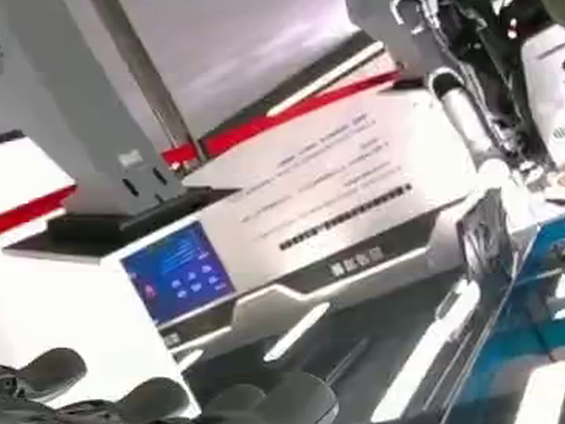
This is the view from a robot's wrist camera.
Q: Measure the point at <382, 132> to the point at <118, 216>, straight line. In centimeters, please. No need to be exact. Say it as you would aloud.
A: six hundred fourteen centimetres
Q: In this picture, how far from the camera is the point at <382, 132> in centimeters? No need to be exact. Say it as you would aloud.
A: seven hundred thirty centimetres
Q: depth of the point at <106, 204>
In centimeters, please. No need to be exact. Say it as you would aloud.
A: one hundred thirty-eight centimetres
